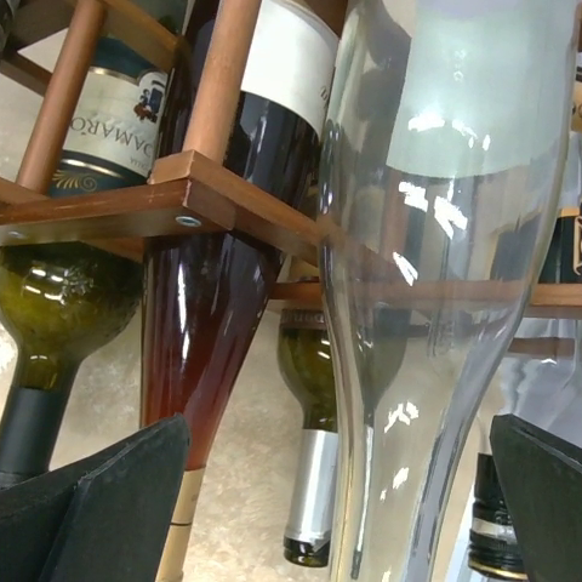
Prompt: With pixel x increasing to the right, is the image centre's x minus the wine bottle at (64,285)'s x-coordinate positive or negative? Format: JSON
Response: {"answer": "positive"}

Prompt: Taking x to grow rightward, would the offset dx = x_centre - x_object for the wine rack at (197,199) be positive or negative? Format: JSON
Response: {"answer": "positive"}

